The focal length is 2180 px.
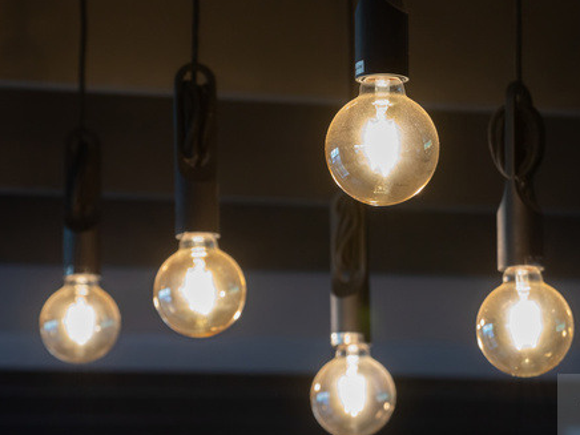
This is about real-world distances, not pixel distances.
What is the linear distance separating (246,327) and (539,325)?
520 centimetres

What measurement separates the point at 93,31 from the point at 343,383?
1.52 metres

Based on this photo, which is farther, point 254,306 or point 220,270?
point 254,306

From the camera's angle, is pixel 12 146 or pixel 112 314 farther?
pixel 12 146

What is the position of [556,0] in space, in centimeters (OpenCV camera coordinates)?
(66, -54, 540)

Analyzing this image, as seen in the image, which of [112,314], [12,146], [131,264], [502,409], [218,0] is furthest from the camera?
[502,409]

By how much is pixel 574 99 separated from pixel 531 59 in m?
0.15

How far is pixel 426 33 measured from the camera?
17.6 ft

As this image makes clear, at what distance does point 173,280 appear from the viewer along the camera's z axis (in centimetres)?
354

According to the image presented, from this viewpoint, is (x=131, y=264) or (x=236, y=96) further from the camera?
(x=131, y=264)

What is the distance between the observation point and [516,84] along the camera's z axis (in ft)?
11.0

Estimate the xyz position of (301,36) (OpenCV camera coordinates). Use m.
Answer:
(0.03, -0.44, 5.35)

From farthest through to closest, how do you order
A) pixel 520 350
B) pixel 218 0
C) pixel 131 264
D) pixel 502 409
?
pixel 502 409 > pixel 131 264 > pixel 218 0 > pixel 520 350

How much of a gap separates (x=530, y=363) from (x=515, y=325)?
0.21 ft

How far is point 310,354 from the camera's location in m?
9.28

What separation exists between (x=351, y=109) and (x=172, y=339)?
629 cm

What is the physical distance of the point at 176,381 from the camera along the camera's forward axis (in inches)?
448

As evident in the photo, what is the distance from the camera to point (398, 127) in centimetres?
241

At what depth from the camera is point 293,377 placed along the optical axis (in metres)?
11.3

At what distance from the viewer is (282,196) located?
22.0 feet

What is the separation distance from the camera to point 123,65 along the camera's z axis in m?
5.30

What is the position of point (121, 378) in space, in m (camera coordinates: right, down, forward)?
(-0.87, 0.83, 11.33)

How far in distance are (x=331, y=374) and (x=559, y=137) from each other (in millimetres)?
2746
